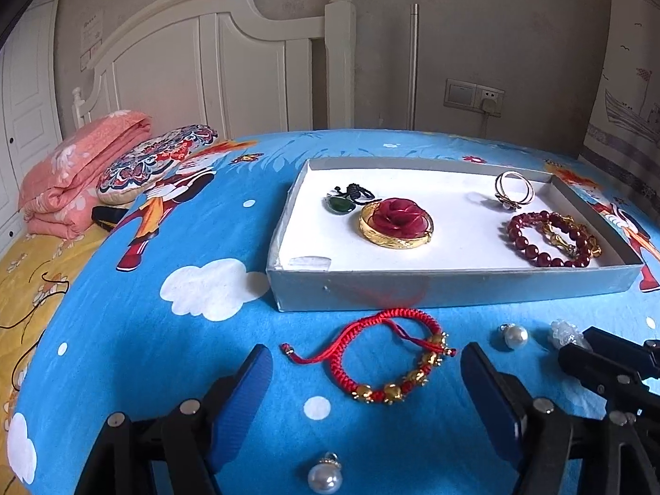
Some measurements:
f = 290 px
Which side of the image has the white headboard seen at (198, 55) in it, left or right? Left.
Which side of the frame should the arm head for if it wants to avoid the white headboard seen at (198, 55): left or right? Right.
